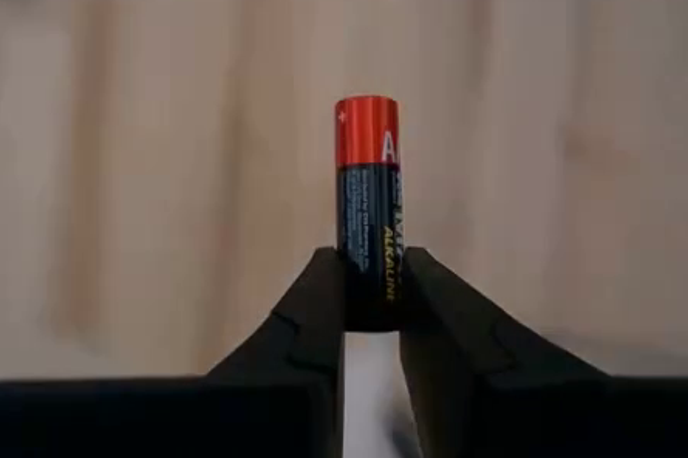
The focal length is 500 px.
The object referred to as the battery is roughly 0.047 meters long.
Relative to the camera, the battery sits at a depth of 0.103 meters.
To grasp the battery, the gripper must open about 0.013 meters.
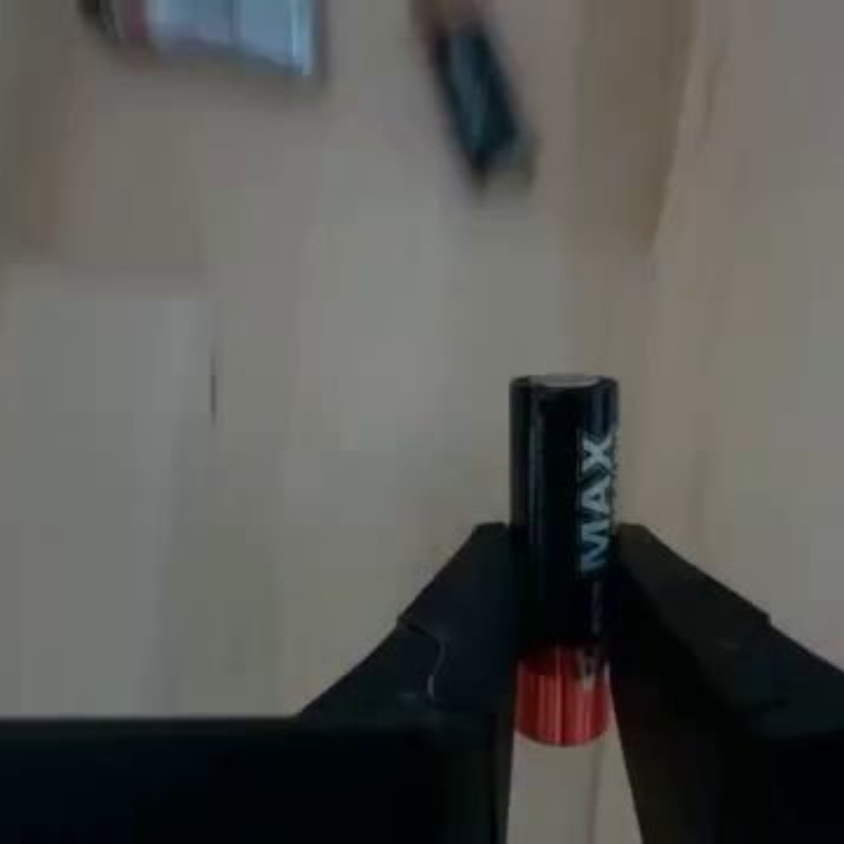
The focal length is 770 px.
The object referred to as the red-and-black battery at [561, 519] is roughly 0.044 meters long.
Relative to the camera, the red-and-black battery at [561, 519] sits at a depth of 0.091 meters.
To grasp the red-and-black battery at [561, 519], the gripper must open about 0.011 meters.
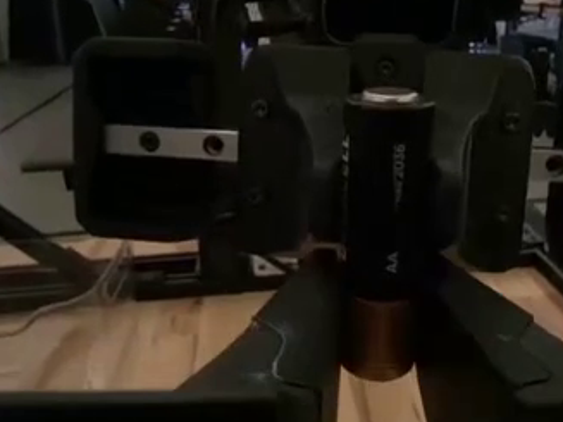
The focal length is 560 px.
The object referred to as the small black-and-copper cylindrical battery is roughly 0.049 meters long.
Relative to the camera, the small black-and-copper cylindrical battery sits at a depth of 0.084 meters.
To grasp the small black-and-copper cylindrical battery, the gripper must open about 0.013 meters.
